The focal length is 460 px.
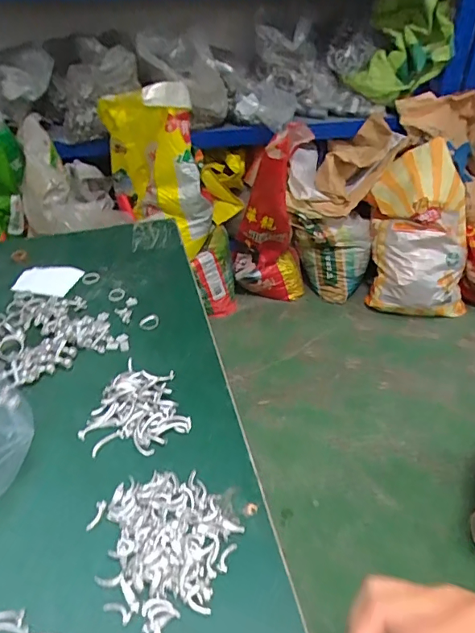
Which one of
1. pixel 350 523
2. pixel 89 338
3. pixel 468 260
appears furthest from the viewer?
pixel 468 260

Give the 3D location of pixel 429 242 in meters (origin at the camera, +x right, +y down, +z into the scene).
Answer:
(0.679, -0.263, 1.634)

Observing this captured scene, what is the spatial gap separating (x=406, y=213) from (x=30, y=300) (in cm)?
143.5

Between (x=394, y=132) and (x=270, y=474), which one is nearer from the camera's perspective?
(x=270, y=474)

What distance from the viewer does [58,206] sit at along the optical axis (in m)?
1.37

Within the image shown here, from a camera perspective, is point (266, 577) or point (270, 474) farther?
point (270, 474)

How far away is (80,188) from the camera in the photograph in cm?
152.0

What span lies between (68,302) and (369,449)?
38.57 inches

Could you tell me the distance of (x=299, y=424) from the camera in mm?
1329

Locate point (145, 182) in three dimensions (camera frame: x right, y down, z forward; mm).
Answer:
(-290, -422, 1454)

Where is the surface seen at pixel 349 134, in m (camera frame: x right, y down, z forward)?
(0.421, -0.685, 1.744)

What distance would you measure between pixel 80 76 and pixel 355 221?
1038mm

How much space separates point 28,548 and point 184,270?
356 mm

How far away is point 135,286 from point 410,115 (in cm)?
157.9

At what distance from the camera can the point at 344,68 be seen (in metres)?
1.67

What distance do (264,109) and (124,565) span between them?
1588mm

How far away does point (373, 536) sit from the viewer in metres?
1.09

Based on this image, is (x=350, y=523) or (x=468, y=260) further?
(x=468, y=260)

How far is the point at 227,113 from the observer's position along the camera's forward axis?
159.3 cm

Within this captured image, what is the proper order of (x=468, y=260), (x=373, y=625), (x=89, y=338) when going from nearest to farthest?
(x=373, y=625) → (x=89, y=338) → (x=468, y=260)

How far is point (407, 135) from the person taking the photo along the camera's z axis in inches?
68.28

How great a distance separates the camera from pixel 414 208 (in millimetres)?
1576

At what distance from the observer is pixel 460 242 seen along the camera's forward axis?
1665 millimetres
